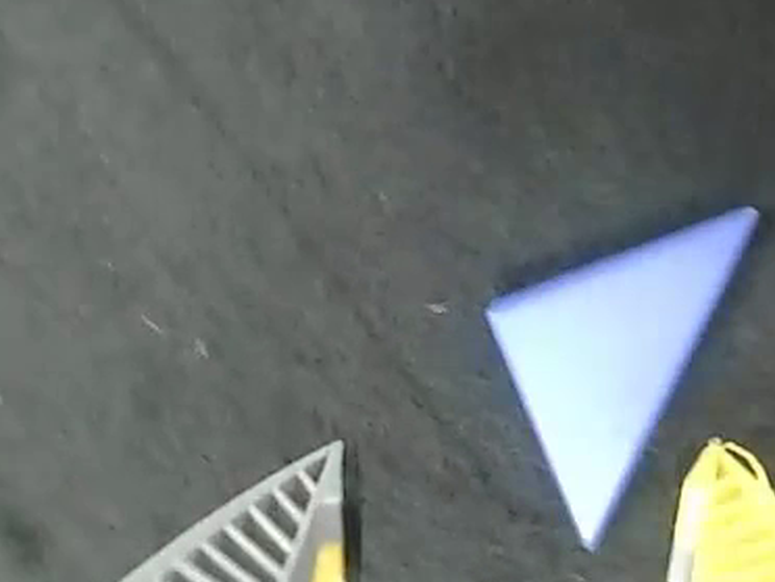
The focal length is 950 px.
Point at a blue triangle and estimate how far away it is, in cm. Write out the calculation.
Position in the image: (623, 341)
Edges: (508, 296), (675, 380)
Span in pixels = sqrt((675 - 508)^2 + (380 - 296)^2) = 187 px
Physical span ≈ 3.2 cm
Depth = focal length * physical span / span in pixels = 950 * 3.2 / 187 = 16.3 cm
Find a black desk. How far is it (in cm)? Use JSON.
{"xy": [69, 151], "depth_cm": 19.6}
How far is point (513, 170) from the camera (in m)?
0.164
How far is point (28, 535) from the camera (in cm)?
21.9
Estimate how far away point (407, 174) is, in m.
0.174
